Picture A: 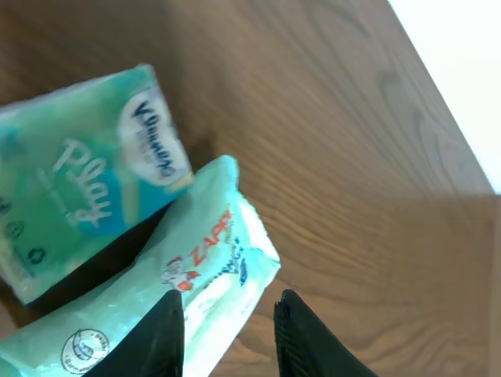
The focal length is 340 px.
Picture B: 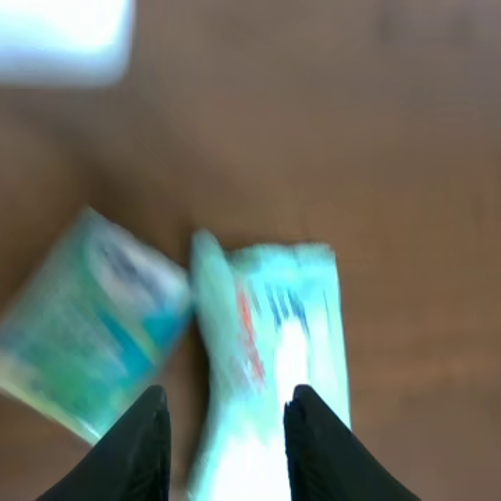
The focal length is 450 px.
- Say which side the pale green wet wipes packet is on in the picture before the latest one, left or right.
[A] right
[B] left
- B
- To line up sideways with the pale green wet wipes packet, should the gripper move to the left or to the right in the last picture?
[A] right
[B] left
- B
